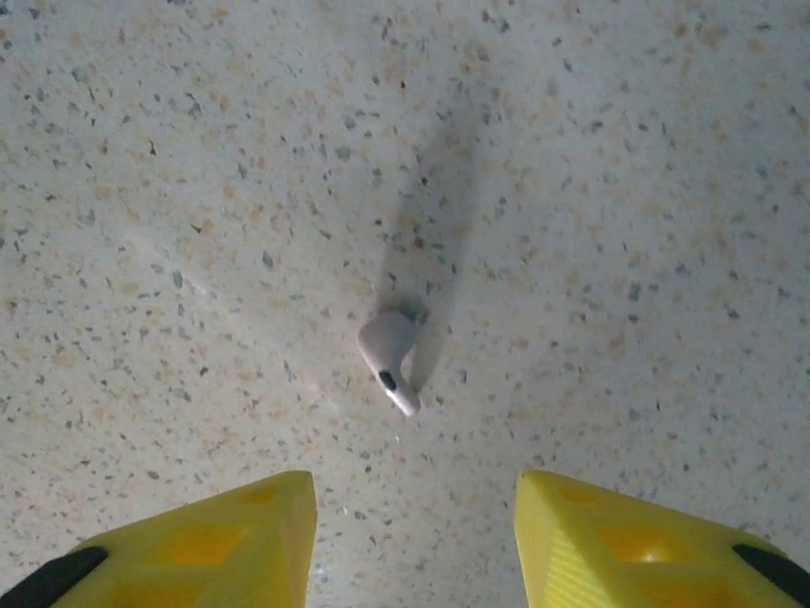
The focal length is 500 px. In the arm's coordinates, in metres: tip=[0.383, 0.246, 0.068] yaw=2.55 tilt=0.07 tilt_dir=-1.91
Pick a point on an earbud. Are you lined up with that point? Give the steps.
Earbud: pixel (389, 359)
Where the gripper would land: (415, 357)
Error right in the image ~ -0.007 m
Error up in the image ~ 0.002 m
Image right, in the arm's axes = (cos(yaw), sin(yaw)) = (cos(2.55), sin(2.55)) = (-0.830, 0.558)
Image up, in the arm's axes = (-sin(yaw), cos(yaw)) = (-0.558, -0.830)
Move = error right * image right + error up * image up = -0.007 * (-0.830, 0.558) + 0.002 * (-0.558, -0.830) = (0.005, -0.006) m
New position = tip + move = (0.383, 0.246) + (0.005, -0.006) = (0.388, 0.240) m
Length of the move = sqrt(0.005**2 + (-0.006)**2) = 0.008 m
Lined up (within 0.02 m)? 0.008 < 0.02, so yes
